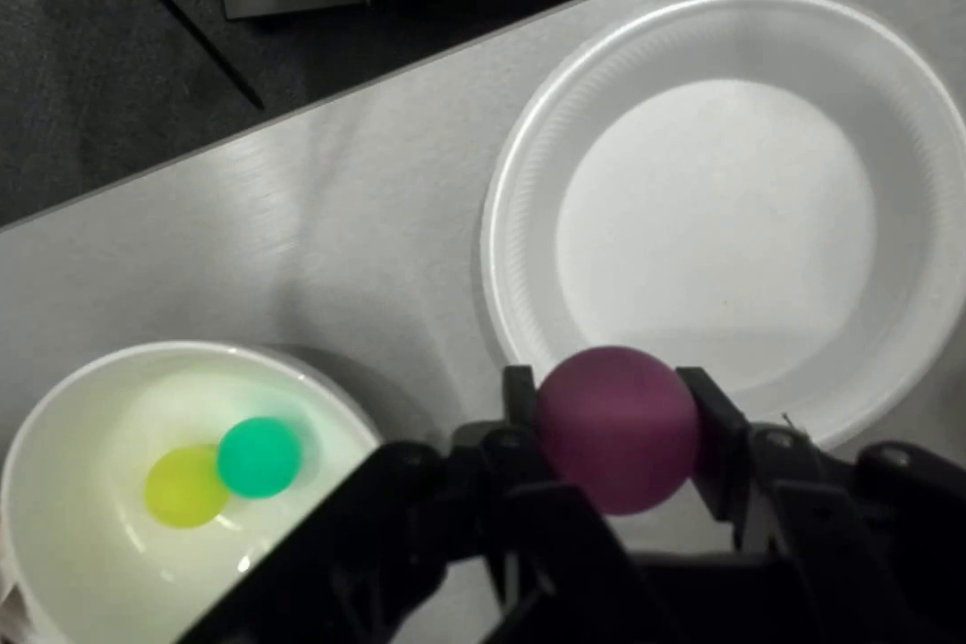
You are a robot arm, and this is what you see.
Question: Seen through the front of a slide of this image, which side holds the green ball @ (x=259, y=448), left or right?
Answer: Left

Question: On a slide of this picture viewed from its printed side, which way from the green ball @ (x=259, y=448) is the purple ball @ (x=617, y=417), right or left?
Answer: Right

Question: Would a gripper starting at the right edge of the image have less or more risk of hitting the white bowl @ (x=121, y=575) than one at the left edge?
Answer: Less

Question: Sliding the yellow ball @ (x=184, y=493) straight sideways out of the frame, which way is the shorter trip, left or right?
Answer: Left

